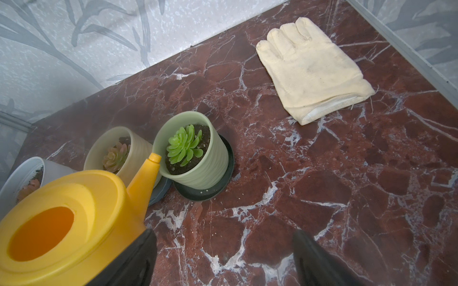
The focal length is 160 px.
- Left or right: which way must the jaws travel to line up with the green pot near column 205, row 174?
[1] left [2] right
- 1
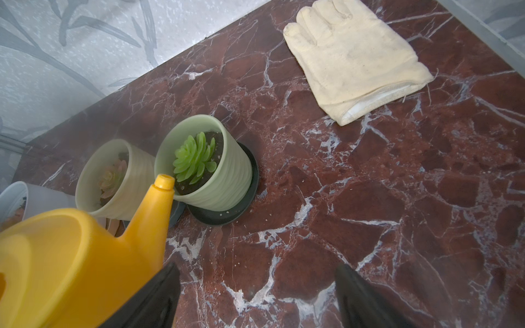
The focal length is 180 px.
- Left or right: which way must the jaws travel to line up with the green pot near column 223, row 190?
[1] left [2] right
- 1
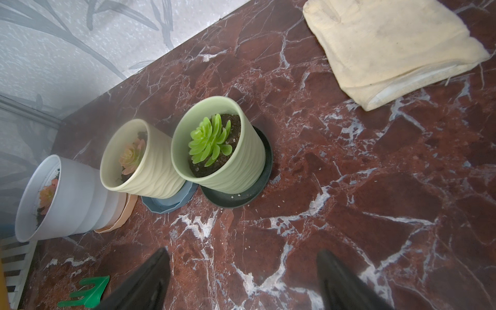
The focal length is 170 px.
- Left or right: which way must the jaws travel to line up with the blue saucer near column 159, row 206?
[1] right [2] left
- 2
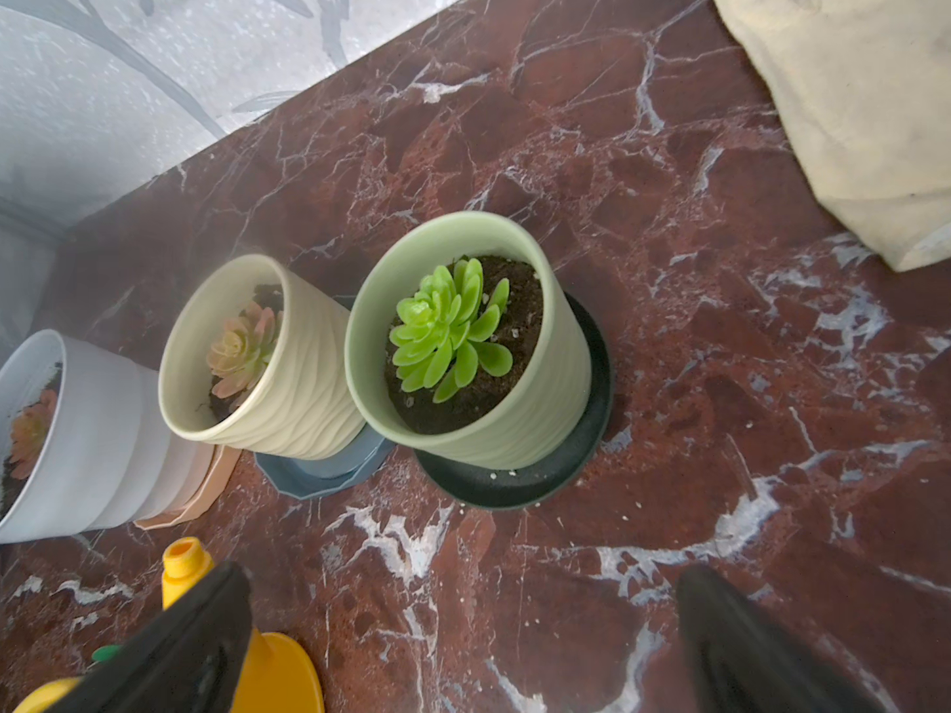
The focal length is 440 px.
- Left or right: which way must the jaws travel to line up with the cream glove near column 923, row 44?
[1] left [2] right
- 2
